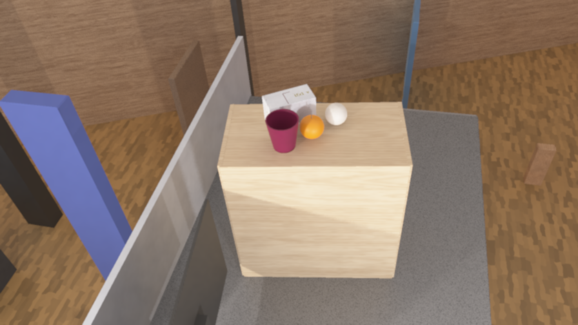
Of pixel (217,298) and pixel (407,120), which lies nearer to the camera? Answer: Pixel (217,298).
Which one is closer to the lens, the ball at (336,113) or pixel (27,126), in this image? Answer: The ball at (336,113).
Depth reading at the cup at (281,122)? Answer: 4.0ft.
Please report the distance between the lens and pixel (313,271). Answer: 5.0ft.
